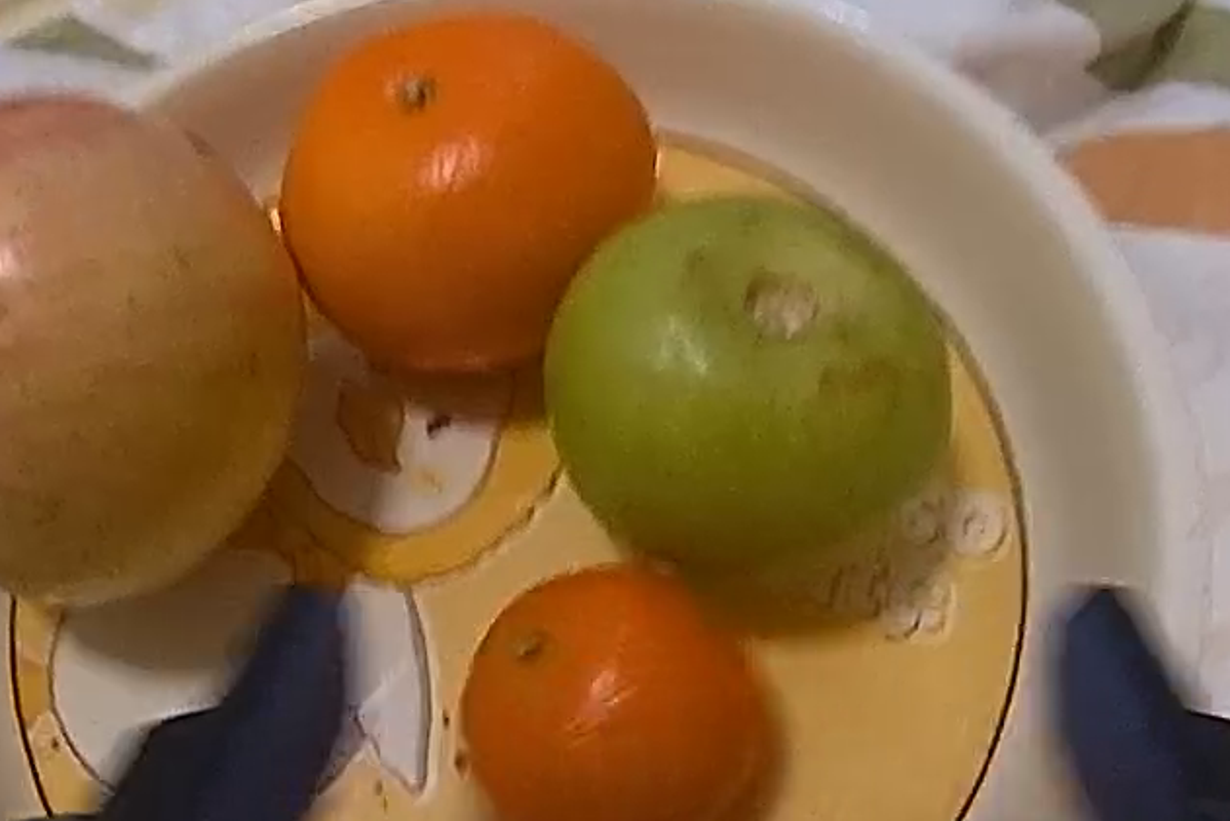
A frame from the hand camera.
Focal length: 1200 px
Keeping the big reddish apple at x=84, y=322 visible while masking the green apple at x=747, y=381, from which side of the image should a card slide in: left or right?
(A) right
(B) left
A
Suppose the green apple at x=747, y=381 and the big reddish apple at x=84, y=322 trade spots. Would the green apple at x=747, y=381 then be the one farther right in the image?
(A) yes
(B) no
B
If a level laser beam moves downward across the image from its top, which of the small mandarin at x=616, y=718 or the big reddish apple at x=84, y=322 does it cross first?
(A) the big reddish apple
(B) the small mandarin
A
